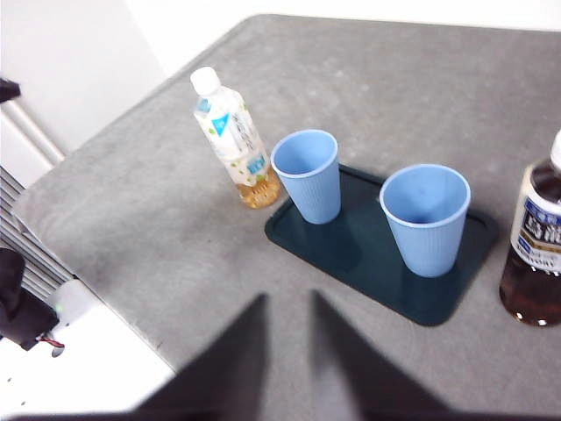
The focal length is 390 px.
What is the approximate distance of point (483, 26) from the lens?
73.0 centimetres

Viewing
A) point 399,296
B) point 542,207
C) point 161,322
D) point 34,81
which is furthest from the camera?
point 34,81

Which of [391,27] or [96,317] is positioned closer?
[96,317]

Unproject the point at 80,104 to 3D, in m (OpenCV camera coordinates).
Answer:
(-0.744, -0.375, 1.427)

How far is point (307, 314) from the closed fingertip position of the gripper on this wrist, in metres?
0.352

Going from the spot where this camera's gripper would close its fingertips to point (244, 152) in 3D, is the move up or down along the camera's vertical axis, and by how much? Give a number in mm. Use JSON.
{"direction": "up", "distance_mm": 105}

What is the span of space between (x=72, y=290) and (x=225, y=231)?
24.7 centimetres

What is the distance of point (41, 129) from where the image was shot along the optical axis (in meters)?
1.371

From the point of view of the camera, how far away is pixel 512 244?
1.117 feet

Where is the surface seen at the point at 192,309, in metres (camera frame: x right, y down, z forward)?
(-0.123, 0.129, 0.512)

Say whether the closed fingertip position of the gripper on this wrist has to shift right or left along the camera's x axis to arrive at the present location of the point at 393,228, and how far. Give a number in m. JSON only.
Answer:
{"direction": "right", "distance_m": 0.106}

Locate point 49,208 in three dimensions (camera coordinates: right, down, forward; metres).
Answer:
(-0.449, -0.002, 0.751)

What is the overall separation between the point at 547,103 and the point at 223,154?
467 millimetres

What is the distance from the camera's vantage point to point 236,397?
77 millimetres

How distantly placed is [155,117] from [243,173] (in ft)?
1.373

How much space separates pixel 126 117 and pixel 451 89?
678 millimetres

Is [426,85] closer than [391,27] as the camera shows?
Yes

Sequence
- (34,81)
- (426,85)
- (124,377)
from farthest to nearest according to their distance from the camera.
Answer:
(34,81) > (426,85) > (124,377)

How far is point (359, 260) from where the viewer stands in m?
0.483

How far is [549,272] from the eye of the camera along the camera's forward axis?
0.322 metres

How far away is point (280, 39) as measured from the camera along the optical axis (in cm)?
92.7

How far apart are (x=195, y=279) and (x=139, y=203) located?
22.1 centimetres

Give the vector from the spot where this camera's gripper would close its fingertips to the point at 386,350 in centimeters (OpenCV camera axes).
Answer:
(10.1, 11.7, 28.8)

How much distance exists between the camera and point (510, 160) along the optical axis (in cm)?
52.2

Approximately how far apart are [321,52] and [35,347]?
2.398ft

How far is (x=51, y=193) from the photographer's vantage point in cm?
78.4
